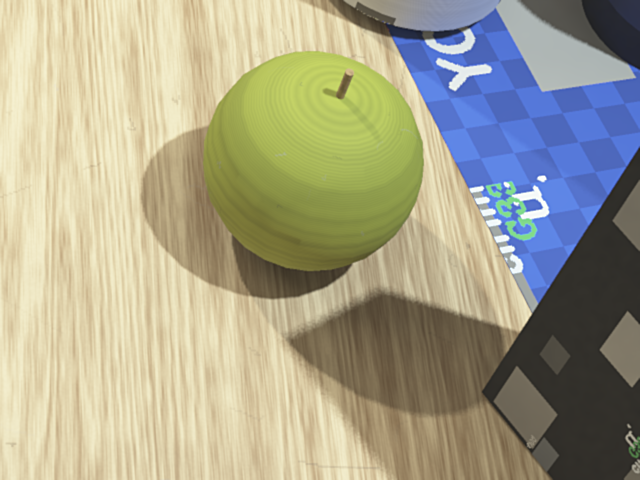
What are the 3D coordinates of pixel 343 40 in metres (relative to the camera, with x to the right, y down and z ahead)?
(0.008, -0.066, 0.572)

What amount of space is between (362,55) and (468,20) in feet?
0.128

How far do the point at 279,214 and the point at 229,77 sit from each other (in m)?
0.090

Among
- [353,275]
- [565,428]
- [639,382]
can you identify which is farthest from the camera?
[353,275]

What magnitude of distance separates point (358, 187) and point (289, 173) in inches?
0.76

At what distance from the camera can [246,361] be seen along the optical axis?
48.8 cm

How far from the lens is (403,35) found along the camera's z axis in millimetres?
579

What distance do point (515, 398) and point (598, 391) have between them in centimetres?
3.6

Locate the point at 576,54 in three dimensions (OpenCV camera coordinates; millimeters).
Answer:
(89, -64, 596)

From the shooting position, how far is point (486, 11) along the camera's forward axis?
0.583 m

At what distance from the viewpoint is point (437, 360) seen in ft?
1.658

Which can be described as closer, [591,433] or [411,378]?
[591,433]

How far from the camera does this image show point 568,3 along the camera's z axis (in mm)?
610

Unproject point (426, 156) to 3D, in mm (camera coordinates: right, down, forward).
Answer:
(34, -27, 551)

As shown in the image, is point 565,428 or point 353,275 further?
point 353,275

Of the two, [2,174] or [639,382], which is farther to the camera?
[2,174]

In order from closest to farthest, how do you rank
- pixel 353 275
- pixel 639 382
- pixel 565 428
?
pixel 639 382 < pixel 565 428 < pixel 353 275

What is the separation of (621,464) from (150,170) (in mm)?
165

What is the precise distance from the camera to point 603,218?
431mm

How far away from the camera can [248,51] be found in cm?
55.8

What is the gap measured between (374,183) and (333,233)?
0.018 m

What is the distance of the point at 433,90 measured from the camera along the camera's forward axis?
56.8 centimetres

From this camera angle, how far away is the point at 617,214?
1.398 ft
